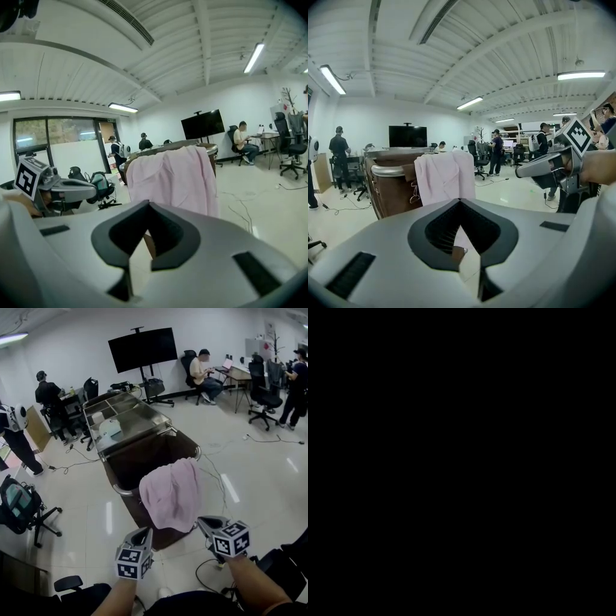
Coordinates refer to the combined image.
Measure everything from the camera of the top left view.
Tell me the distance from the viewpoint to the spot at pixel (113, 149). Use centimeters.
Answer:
272.7 centimeters
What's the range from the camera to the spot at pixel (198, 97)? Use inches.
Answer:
109.0 inches
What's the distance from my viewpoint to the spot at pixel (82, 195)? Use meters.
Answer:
0.146 meters
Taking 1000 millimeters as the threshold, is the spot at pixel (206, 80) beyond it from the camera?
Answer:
Yep
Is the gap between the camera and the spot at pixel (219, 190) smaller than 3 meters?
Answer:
Yep
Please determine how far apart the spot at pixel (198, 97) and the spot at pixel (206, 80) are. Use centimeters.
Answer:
66.9 centimeters
